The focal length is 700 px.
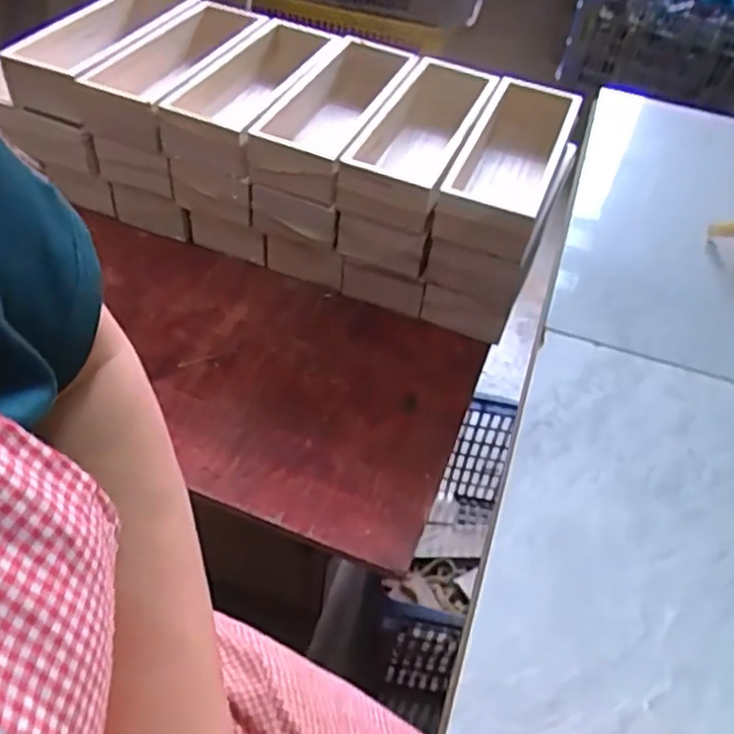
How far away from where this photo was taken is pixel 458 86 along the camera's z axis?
875mm

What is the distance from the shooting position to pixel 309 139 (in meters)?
0.930

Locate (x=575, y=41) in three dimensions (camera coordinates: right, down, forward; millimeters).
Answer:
(491, -765, 1640)

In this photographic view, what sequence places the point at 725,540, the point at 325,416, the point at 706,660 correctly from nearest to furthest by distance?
the point at 706,660 → the point at 725,540 → the point at 325,416

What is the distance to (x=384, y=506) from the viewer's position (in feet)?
2.245

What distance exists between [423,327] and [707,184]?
33.7 centimetres

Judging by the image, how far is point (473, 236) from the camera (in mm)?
732

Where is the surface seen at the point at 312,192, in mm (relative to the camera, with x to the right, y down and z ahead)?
(-60, -191, 765)

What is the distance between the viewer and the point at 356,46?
921mm

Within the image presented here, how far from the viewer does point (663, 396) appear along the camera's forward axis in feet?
1.543

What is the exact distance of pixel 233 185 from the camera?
0.795 metres

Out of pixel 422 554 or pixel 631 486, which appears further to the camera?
pixel 422 554

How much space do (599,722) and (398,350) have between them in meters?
0.527

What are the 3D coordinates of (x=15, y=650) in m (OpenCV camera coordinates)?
(-0.073, 0.059, 0.145)

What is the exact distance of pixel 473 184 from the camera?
77.0cm

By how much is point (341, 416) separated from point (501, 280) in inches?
9.01

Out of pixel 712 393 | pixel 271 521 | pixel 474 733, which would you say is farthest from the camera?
pixel 271 521

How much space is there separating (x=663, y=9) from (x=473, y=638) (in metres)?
1.649

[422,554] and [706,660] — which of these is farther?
[422,554]

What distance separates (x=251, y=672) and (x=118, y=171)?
68.7 centimetres

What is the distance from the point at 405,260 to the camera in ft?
2.594

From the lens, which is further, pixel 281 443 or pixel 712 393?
pixel 281 443

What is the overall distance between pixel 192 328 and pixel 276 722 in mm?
529
